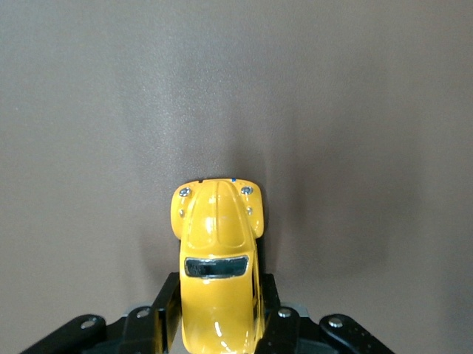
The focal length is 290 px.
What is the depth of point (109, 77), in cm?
14.6
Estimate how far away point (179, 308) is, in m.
0.151
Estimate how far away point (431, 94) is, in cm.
14.4
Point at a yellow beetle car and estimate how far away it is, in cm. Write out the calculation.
Pixel: (217, 223)
Edges: (180, 266), (257, 266)
Size in pixels = 257 - 180 = 77 px
Physical size ≈ 3.7 cm
Depth = focal length × physical size / size in pixels = 290 × 3.7 / 77 = 13.9 cm
